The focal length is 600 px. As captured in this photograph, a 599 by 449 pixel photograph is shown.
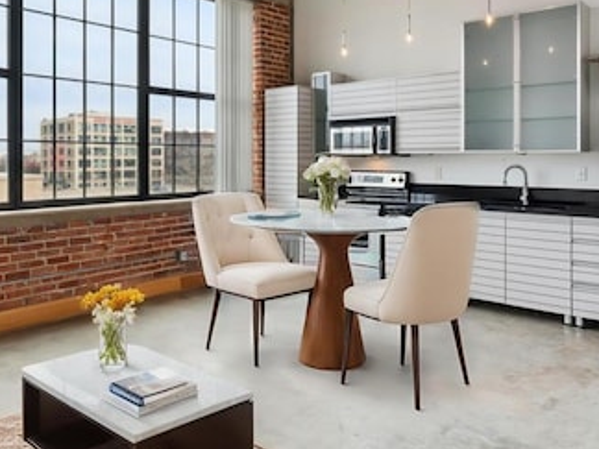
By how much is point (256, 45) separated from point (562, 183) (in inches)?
125

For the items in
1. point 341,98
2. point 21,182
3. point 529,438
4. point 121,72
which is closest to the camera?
point 529,438

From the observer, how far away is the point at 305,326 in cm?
385

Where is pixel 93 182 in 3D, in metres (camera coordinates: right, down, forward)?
(-1.77, -0.36, 4.94)

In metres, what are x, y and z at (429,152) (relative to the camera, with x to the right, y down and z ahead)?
(1.15, -0.68, 5.77)

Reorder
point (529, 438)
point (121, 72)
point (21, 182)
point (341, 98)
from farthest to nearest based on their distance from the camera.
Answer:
1. point (341, 98)
2. point (121, 72)
3. point (21, 182)
4. point (529, 438)

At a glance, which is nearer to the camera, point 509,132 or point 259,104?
point 509,132

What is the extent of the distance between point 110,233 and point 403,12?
11.6ft

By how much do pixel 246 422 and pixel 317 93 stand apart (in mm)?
4718

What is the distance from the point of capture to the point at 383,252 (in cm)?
556

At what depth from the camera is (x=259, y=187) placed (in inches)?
258

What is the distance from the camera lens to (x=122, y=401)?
6.63ft

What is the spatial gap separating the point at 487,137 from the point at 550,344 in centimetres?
176

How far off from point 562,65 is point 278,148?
2674 mm

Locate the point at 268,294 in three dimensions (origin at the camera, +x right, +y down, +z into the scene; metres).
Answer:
(-0.20, 0.42, 3.72)

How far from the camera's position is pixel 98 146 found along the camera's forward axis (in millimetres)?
4943

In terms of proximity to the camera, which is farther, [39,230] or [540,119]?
[540,119]

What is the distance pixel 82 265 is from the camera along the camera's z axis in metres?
4.68

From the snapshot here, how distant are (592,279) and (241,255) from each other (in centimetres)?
253

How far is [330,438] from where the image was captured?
9.46 ft

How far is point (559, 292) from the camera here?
16.3 ft

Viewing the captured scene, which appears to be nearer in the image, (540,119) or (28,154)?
(28,154)

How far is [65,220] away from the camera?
4.51 m
